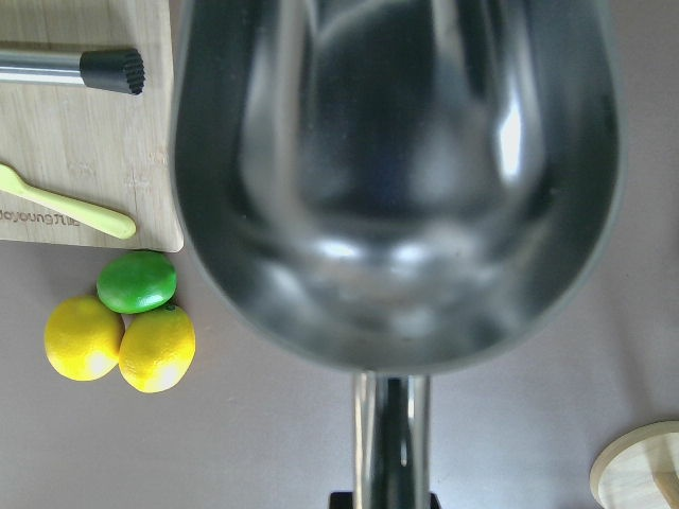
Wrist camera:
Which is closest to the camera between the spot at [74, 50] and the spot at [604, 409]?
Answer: the spot at [74, 50]
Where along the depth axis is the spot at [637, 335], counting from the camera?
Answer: approximately 47.9 centimetres
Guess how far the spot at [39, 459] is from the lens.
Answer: approximately 56.7 centimetres
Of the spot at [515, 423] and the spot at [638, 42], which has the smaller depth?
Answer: the spot at [638, 42]
